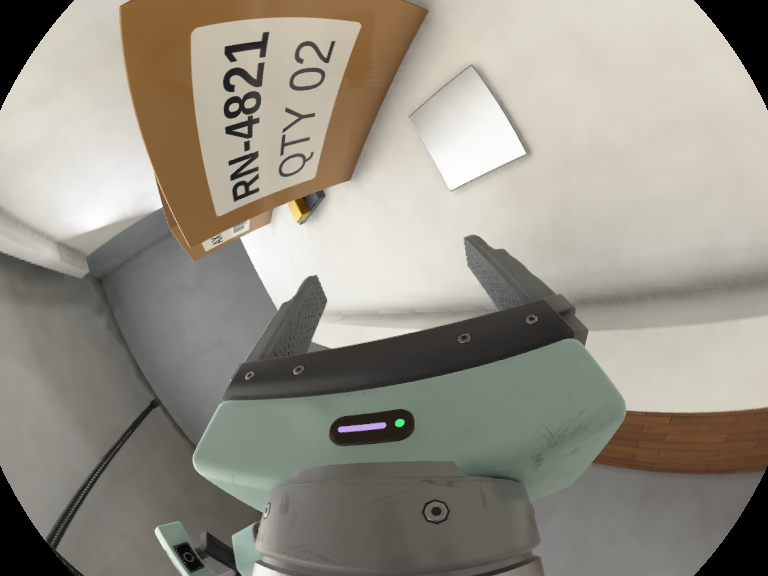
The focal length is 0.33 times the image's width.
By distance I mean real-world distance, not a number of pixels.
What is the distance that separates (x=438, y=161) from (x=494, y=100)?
0.093 metres

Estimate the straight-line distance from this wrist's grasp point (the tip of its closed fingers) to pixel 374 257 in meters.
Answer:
0.262

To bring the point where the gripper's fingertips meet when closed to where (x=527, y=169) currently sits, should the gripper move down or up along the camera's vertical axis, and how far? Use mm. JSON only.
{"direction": "up", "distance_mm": 92}

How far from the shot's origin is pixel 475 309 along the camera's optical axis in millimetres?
322

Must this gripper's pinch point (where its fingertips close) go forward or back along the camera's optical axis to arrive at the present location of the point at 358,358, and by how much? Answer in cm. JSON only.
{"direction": "back", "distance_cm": 11.3}

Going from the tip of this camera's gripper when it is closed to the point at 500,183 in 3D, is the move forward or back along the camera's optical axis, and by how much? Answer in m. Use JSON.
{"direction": "forward", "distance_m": 0.028}

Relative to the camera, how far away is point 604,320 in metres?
0.158

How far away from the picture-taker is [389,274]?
1.424 feet

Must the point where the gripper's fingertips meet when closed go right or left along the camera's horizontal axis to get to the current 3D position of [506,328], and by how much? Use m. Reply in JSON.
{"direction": "right", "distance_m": 0.028}

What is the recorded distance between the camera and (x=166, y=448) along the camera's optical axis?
1311mm

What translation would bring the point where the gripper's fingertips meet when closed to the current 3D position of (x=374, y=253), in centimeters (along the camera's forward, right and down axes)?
(25.1, -2.2, -4.6)

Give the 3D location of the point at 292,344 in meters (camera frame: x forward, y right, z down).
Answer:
(0.128, -0.049, 0.030)

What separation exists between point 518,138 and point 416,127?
0.379 ft

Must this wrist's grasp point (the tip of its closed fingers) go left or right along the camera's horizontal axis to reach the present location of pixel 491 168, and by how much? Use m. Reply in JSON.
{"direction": "right", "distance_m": 0.095}

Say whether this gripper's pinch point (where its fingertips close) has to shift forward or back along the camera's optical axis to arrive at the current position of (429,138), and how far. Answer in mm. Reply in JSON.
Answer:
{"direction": "forward", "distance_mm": 52}

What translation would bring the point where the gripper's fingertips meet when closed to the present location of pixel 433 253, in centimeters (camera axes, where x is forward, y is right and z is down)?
(14.6, 5.9, -3.3)

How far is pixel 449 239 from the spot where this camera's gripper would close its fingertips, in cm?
14.3

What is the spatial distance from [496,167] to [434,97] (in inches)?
3.79

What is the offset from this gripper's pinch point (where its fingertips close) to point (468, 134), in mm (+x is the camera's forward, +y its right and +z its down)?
(18, 75, -133)

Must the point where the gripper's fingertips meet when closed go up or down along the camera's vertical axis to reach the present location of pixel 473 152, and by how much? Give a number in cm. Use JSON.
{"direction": "up", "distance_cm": 11.7}
